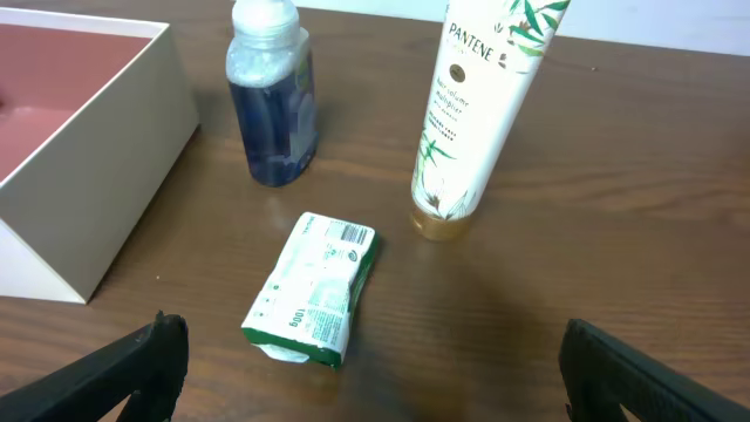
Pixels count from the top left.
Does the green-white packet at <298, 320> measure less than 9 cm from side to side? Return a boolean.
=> True
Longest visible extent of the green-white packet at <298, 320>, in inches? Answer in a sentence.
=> In real life, the green-white packet at <298, 320> is about 3.4 in long.
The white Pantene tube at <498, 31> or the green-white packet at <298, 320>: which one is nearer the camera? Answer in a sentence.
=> Depth-wise, of the white Pantene tube at <498, 31> and the green-white packet at <298, 320>, the nearer is the white Pantene tube.
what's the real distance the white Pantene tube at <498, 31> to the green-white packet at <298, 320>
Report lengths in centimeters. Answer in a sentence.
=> The green-white packet at <298, 320> lies at a distance from the white Pantene tube at <498, 31> of about 16.8 cm.
